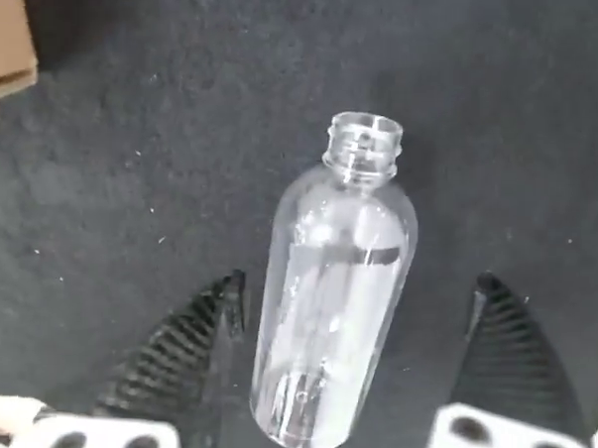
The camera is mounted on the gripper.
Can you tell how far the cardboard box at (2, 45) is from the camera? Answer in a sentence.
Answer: Along the camera's viewing axis, the cardboard box at (2, 45) is 4.5 inches out.
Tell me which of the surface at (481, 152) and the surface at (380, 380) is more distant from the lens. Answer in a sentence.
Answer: Of the surface at (481, 152) and the surface at (380, 380), the one sitting further away is the surface at (380, 380).
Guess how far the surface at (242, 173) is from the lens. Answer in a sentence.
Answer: By my estimate, the surface at (242, 173) is 5.8 inches from the camera.
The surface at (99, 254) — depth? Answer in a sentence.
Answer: The camera sees the surface at (99, 254) at a depth of 6.6 inches.
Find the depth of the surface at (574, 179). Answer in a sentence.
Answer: Relative to the camera, the surface at (574, 179) sits at a depth of 5.6 inches.
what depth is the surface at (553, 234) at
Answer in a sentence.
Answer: Along the camera's viewing axis, the surface at (553, 234) is 6.0 inches out.
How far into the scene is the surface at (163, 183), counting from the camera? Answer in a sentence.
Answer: The depth of the surface at (163, 183) is 6.0 inches.
